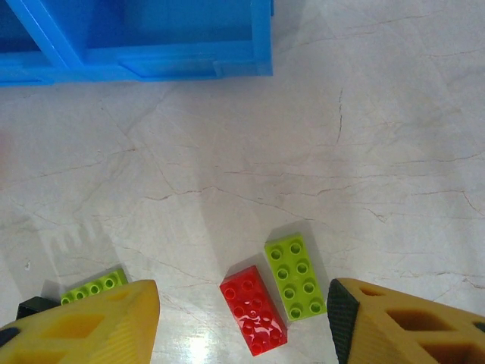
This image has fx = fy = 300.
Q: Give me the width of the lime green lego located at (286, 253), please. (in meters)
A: About 0.030 m
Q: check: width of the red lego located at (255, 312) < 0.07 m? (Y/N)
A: Y
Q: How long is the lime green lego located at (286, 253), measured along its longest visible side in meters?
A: About 0.065 m
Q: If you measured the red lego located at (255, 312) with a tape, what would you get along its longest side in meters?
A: About 0.066 m
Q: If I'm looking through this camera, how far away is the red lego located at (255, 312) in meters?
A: About 0.240 m
